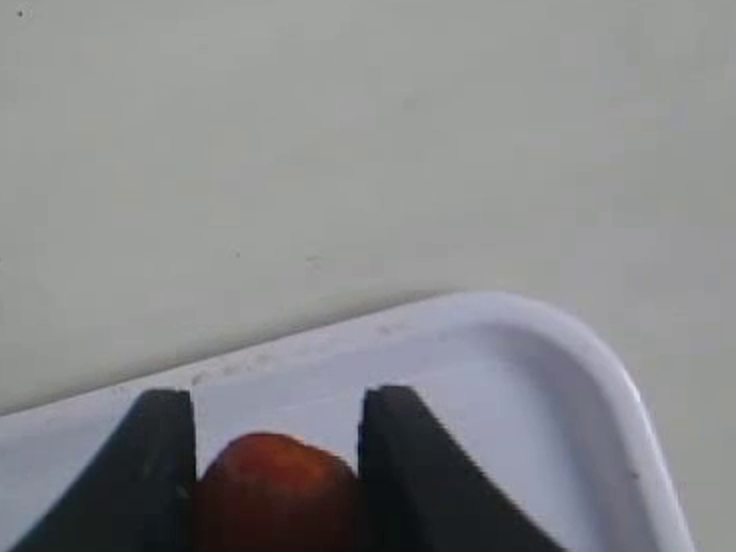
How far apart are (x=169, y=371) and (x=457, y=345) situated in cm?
7.2

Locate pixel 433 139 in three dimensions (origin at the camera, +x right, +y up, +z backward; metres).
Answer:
(0.015, 0.031, -0.224)

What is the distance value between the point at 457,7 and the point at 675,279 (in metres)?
0.074

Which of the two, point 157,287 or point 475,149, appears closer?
point 475,149

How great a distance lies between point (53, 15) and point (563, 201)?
0.140m

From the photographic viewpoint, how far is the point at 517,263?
22.1 centimetres

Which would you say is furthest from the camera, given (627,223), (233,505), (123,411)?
(123,411)

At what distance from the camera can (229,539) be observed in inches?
4.38

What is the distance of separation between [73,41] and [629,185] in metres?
0.143

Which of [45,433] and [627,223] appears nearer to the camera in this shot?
[627,223]

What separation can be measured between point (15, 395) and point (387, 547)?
18.9cm

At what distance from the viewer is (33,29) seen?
0.253 meters

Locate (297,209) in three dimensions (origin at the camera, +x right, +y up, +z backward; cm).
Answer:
(-1.7, 1.6, -23.6)

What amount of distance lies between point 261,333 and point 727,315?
103 millimetres

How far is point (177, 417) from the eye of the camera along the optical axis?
10.7 cm

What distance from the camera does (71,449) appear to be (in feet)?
0.851

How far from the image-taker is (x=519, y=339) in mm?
219

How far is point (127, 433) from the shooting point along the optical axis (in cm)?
10.3

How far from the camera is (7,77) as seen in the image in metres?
0.257

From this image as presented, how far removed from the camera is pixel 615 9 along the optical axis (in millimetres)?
210

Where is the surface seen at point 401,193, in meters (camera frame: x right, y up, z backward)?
(0.008, 0.019, -0.228)

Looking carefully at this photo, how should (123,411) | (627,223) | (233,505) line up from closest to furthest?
(233,505)
(627,223)
(123,411)

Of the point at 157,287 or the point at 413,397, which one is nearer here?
the point at 413,397
